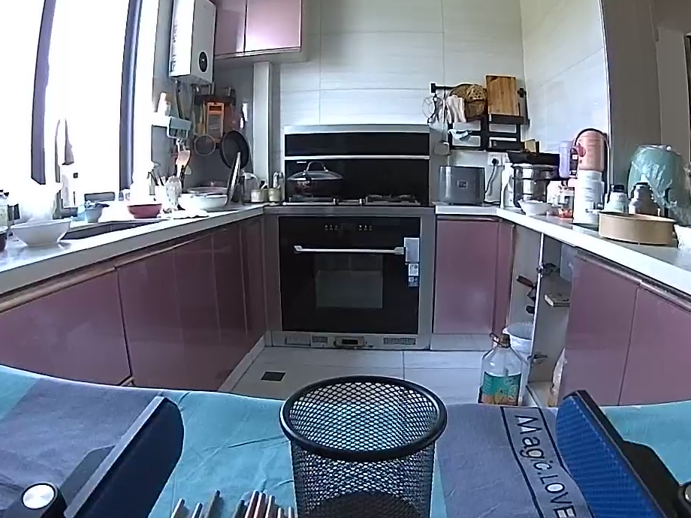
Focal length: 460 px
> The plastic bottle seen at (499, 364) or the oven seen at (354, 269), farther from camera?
the oven
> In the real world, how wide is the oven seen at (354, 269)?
0.837 meters
